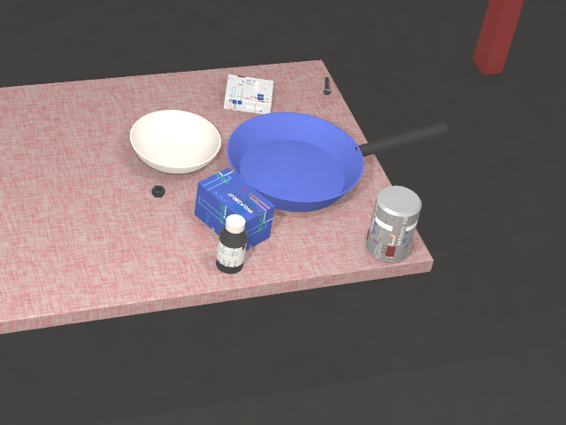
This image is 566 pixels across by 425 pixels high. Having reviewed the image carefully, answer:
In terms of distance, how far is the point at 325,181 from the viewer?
88.82 inches

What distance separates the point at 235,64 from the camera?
354.0 cm

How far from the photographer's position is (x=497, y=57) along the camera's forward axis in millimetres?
3624

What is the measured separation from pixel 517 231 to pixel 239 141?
44.75 inches

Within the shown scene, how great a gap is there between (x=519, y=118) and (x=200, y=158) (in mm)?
1511

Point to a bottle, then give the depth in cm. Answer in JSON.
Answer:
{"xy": [232, 245], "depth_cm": 202.2}

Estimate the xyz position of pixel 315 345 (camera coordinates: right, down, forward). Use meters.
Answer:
(0.070, 0.290, 2.815)

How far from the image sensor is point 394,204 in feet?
6.799

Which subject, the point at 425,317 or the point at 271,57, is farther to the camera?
the point at 271,57

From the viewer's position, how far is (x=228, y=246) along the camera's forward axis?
2.025 meters

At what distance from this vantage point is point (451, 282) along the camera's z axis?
3.019 m

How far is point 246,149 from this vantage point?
7.501 ft

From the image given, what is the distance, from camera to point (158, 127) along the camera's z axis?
2281mm

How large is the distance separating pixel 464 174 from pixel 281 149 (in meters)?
1.115

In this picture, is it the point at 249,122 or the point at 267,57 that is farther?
the point at 267,57

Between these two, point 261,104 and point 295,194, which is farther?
point 261,104

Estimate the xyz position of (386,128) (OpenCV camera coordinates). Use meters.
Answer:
(0.272, -0.221, 3.416)

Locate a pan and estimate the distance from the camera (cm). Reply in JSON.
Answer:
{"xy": [306, 158], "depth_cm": 229.7}

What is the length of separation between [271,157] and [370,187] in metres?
0.183
